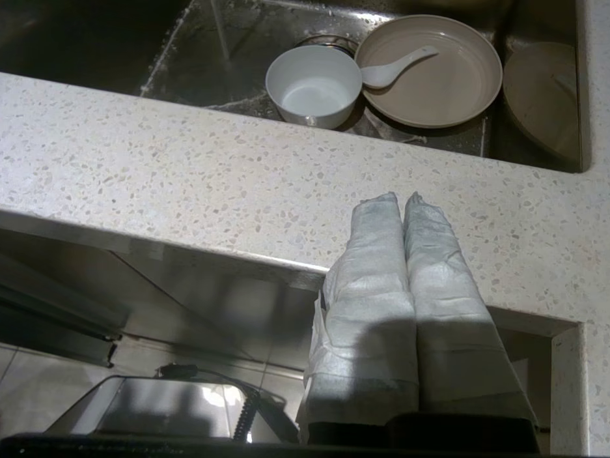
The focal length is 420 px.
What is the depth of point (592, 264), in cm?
24.4
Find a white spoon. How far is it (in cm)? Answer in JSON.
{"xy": [381, 75], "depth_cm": 58.0}
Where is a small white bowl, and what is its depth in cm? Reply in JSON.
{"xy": [314, 77], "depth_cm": 57.3}
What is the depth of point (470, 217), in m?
0.256
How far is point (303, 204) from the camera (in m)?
0.263
